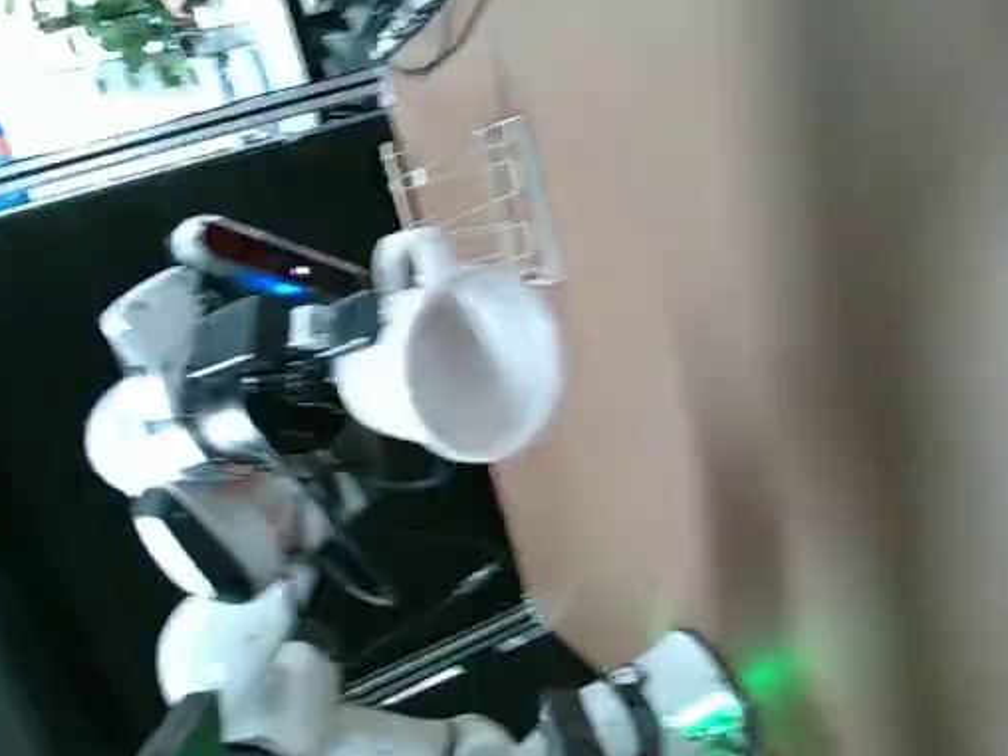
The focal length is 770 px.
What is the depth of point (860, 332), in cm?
63.8
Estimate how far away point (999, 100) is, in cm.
47.9
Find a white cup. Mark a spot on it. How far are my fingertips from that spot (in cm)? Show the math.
Where the fingertips would meet: at (385, 713), depth ≈ 15.6 cm
White cup: at (457, 379), depth ≈ 35.0 cm
Ahead = object depth - fingertip depth = 35.0 - 15.6 = 19.4 cm
Right of the fingertips ≈ 2.2 cm
Down from the fingertips ≈ -8.4 cm
Distance = √(ahead² + right² + down²) = √(19.4² + 2.2² + (-8.4)²) = 21.3 cm
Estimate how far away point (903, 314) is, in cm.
59.5
